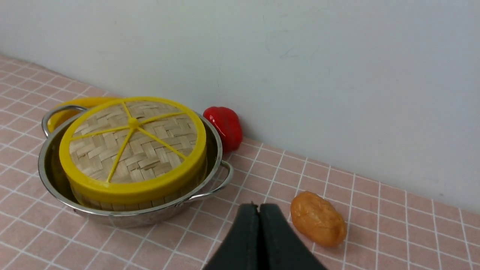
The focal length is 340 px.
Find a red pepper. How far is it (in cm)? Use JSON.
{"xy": [220, 115], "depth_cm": 66.4}
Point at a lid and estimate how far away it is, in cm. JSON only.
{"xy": [132, 144], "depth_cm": 52.0}
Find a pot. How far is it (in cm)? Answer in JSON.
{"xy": [117, 218], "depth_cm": 47.2}
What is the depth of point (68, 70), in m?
0.837
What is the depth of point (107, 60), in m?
0.771
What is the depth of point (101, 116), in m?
0.570
